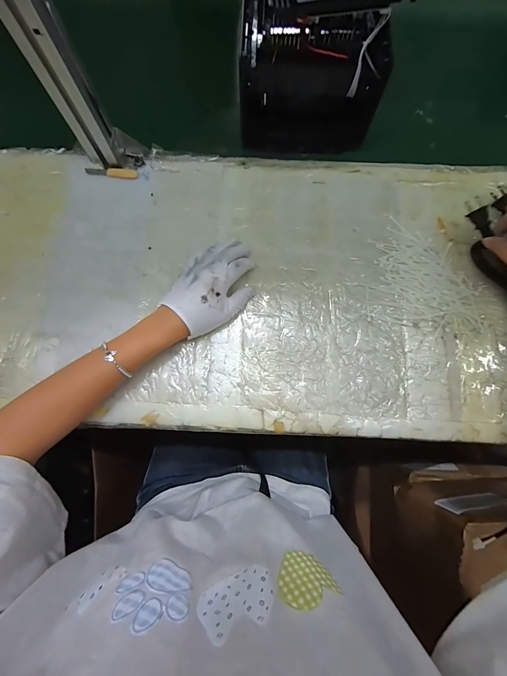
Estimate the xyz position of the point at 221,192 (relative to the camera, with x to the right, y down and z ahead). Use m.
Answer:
(-0.050, -0.227, 0.466)

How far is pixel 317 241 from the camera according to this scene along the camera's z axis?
1.484 feet

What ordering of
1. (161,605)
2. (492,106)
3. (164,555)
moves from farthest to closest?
(492,106) → (164,555) → (161,605)

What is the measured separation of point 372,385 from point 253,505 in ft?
0.71

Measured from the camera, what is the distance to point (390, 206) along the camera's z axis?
46.2 centimetres

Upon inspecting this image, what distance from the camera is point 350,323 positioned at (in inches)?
16.67

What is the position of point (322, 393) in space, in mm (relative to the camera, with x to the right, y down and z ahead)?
(92, 74, 401)

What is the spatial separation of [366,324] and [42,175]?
53.2 centimetres

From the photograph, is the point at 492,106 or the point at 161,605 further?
the point at 492,106

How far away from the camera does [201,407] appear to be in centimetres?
39.5

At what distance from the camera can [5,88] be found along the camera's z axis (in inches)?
42.17

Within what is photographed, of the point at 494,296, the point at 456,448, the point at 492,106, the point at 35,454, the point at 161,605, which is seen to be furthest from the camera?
the point at 456,448

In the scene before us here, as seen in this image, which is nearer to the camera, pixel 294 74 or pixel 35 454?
pixel 35 454

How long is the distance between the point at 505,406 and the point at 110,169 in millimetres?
668

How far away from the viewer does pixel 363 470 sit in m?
0.89

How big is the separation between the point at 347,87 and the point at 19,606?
700 mm

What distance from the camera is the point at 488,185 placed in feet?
1.53

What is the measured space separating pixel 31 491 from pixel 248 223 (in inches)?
16.81

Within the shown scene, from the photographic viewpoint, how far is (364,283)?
43.5cm

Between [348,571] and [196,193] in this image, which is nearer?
[348,571]

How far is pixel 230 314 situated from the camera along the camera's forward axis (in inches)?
16.07

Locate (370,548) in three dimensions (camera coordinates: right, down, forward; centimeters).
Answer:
(32.4, 58.0, 82.7)

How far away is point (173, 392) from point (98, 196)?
1.060ft
